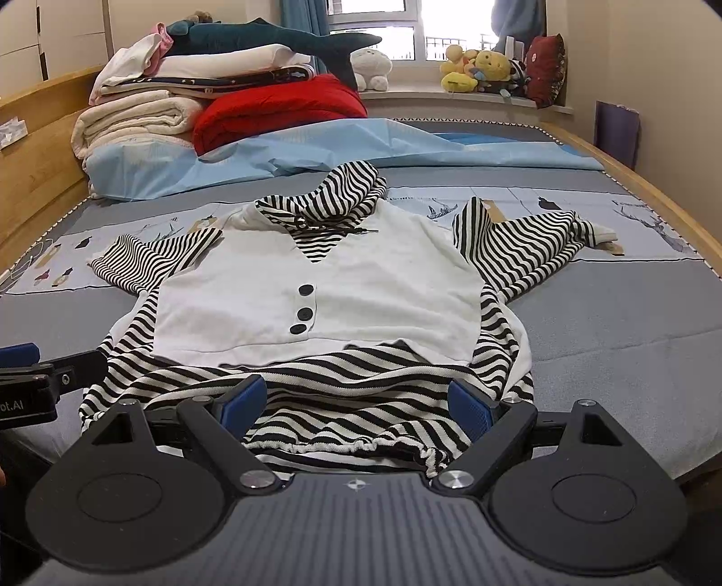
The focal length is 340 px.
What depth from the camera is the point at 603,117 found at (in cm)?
97.5

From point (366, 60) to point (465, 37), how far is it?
43.07 inches

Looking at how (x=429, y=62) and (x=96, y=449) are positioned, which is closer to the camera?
(x=96, y=449)

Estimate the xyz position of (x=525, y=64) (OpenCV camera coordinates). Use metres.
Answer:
(0.828, -1.187, 1.213)

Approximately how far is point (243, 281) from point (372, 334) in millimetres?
241

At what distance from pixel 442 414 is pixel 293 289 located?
0.276 m

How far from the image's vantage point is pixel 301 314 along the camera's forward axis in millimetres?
437

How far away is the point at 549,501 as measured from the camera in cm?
4.6

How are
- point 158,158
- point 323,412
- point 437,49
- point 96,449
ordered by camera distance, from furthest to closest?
point 437,49 → point 158,158 → point 323,412 → point 96,449

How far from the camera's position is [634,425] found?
0.852 ft

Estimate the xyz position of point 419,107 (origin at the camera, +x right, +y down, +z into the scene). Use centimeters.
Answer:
(26.7, -86.3, 129.9)

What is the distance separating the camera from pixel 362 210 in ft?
2.091

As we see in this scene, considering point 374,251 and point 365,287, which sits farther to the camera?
point 374,251

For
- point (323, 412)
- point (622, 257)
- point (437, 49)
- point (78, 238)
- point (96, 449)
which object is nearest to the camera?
point (96, 449)

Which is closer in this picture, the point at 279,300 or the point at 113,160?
the point at 279,300

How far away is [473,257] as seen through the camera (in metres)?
0.489

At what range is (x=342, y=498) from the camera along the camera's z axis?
52mm

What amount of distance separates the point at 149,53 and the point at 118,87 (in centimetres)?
17.3

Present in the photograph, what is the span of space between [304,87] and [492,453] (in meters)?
1.124

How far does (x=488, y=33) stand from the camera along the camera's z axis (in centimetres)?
160.5

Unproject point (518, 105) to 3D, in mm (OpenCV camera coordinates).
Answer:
(735, -914, 1237)

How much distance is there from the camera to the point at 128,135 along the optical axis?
2.961 feet

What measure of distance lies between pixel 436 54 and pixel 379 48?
393 mm
